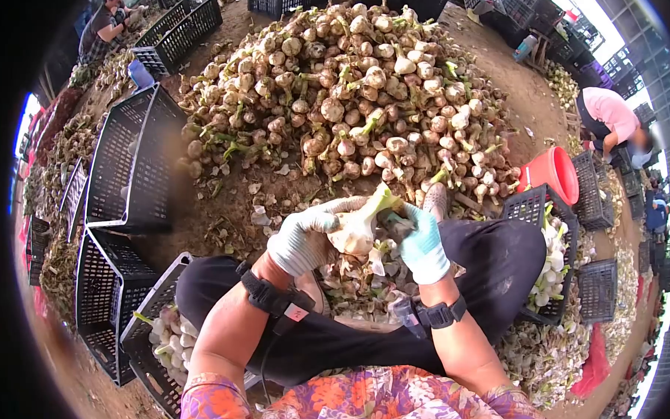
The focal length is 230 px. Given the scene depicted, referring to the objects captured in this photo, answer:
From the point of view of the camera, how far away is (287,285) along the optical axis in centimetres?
28.8

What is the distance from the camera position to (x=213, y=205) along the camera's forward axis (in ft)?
2.088

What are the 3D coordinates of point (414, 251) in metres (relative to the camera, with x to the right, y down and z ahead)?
(0.097, 0.052, 0.265)

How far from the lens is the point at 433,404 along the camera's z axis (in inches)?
6.02

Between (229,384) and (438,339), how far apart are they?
10.90 inches

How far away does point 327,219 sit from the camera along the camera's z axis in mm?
245

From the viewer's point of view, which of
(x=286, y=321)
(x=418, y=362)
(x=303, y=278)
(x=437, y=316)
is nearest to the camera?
(x=437, y=316)

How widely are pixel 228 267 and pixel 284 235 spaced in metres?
0.100

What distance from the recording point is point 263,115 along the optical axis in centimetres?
60.7

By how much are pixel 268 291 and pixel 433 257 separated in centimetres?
20.7

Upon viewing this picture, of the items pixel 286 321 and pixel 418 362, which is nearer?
pixel 286 321

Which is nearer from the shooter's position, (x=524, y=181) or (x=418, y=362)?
(x=418, y=362)

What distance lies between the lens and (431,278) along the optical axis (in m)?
0.262

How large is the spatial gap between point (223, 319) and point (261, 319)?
2.11 inches

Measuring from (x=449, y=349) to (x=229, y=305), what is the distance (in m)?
0.297

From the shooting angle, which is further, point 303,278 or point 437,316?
point 303,278

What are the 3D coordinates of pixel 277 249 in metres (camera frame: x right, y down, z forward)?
(-0.070, 0.048, 0.267)

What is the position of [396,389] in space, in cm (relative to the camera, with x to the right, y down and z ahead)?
(7.0, 22.6, 21.5)

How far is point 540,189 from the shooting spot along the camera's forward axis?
543 millimetres

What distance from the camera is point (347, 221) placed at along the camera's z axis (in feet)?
0.830

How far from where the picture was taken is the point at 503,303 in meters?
0.264

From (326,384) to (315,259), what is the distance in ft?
0.565

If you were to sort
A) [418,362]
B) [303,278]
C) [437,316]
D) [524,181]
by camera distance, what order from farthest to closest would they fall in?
[524,181] → [303,278] → [418,362] → [437,316]
